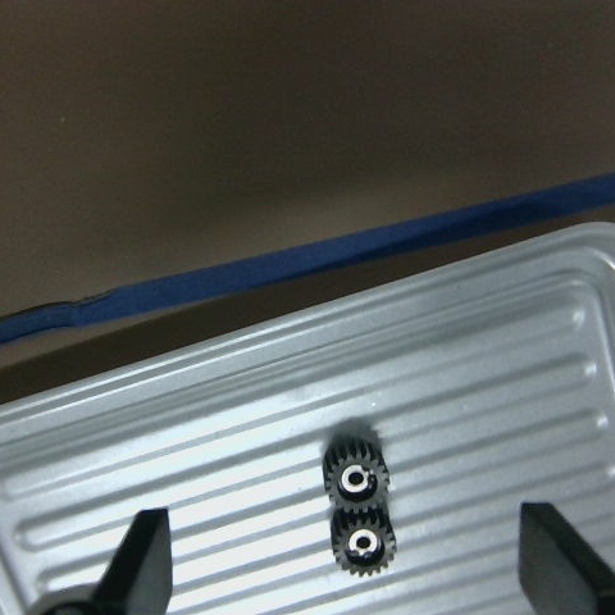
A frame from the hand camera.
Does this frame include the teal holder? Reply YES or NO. NO
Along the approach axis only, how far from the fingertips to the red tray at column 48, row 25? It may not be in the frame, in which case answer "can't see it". can't see it
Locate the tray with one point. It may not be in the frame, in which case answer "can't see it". column 551, row 386
